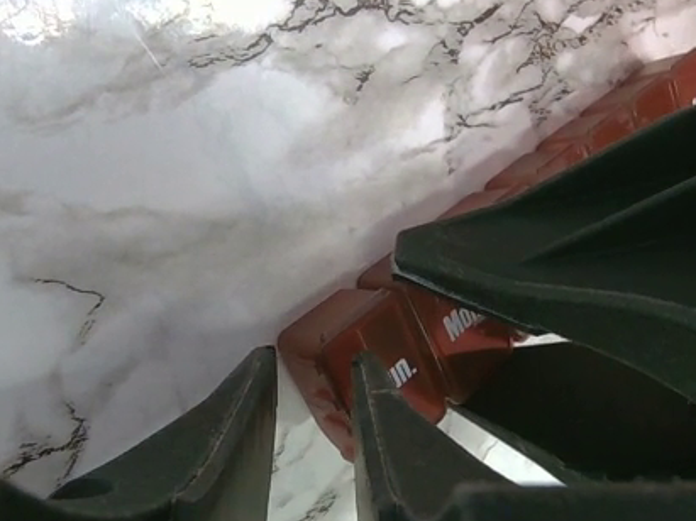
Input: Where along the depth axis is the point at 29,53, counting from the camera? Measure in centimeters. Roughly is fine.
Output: 12 centimeters
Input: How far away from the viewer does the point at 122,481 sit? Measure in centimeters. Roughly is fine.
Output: 8 centimeters
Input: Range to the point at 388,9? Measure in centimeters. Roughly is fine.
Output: 17 centimeters
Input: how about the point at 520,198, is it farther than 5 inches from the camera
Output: yes
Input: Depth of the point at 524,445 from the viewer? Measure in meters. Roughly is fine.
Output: 0.16 meters
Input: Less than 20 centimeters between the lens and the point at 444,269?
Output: yes
